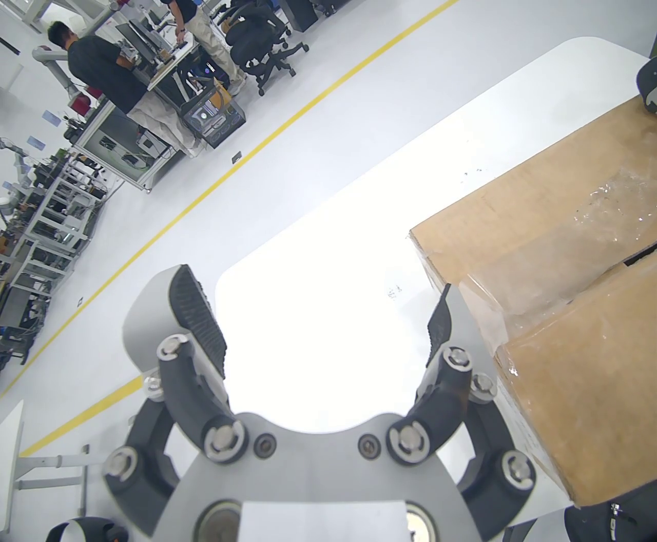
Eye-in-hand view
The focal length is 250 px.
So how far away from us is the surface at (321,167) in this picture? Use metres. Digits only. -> 1.54
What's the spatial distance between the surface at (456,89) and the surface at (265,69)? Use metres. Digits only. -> 1.92
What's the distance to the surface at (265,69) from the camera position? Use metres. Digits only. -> 2.30
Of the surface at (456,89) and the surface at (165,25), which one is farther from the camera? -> surface at (165,25)
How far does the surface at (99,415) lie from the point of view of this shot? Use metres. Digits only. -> 1.74
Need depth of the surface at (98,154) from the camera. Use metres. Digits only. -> 2.53
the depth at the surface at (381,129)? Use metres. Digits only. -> 1.41
